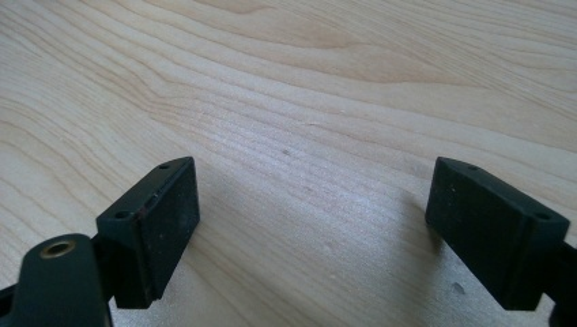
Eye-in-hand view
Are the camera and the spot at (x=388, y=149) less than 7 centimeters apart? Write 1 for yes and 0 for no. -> 0
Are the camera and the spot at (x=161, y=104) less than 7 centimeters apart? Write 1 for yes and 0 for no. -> 0
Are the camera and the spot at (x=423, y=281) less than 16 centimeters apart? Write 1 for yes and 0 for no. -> 1
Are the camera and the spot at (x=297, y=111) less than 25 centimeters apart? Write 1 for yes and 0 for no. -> 1
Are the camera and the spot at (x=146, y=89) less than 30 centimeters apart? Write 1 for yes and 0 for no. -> 1
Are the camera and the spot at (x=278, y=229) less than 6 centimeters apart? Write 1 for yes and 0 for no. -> 0
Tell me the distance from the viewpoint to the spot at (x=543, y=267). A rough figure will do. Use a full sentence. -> The spot at (x=543, y=267) appears at a camera distance of 6 centimeters.
